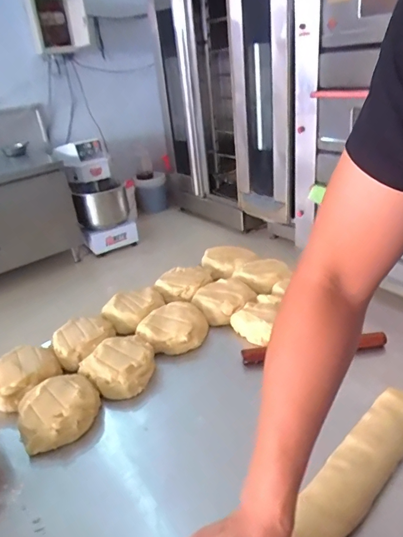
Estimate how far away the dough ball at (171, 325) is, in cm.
87.4
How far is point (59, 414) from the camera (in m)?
0.695
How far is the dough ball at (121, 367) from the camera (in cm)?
79.9
